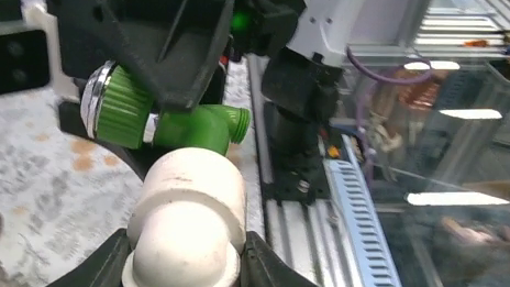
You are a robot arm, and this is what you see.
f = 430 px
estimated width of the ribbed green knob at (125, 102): 2 centimetres
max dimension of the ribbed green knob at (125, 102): 3 centimetres
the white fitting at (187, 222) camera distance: 12 centimetres
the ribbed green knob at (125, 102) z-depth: 19 centimetres
